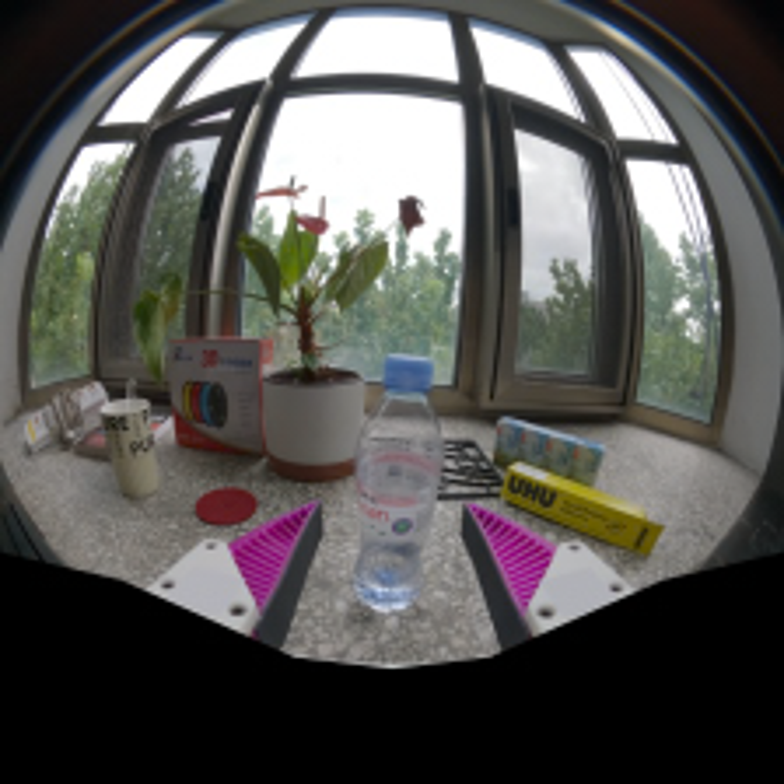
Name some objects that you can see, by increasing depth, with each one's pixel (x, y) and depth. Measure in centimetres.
- clear plastic water bottle: [400, 453]; 18.5 cm
- yellow UHU glue box: [603, 516]; 29.2 cm
- red round coaster: [229, 505]; 34.3 cm
- potted plant: [313, 411]; 42.0 cm
- blue tissue pack: [568, 456]; 42.5 cm
- 3D printer filament box: [215, 386]; 47.7 cm
- black plastic grid: [470, 470]; 50.7 cm

